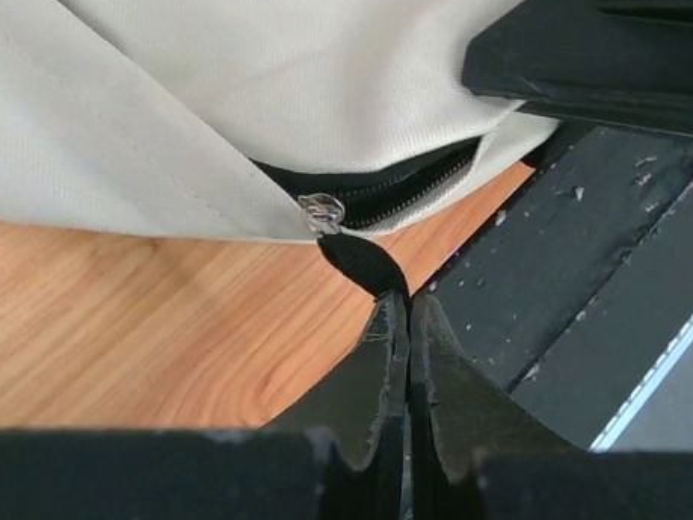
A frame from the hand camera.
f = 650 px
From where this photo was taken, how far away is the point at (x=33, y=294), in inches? 8.3 inches.
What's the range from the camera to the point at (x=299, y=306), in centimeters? The depth is 24.3 centimeters.
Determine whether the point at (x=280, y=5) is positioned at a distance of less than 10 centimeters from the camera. no
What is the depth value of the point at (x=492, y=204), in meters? About 0.269 meters from the camera.
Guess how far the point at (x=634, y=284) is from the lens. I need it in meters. I'd say 0.298 meters.
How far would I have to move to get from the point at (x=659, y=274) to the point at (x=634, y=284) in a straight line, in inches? That's roughly 0.7 inches.
